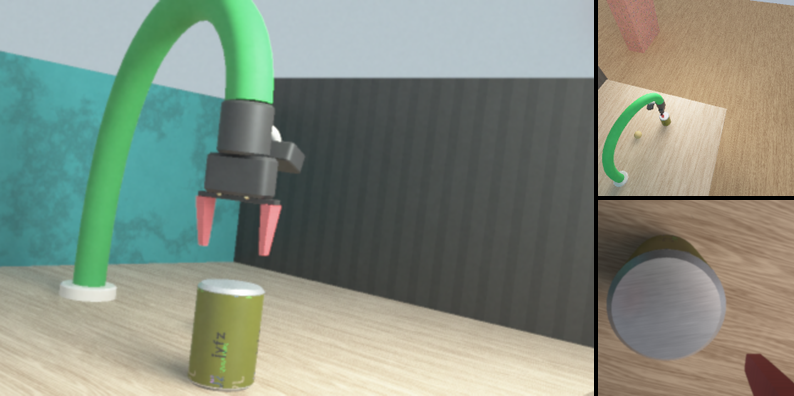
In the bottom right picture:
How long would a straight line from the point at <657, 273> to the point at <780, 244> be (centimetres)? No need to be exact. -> 16 cm
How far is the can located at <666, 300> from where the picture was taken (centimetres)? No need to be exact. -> 14 cm
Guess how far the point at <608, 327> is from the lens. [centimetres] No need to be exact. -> 26 cm
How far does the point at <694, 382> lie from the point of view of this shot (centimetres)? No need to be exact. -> 30 cm
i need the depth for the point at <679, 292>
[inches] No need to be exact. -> 6 in
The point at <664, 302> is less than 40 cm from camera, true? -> yes
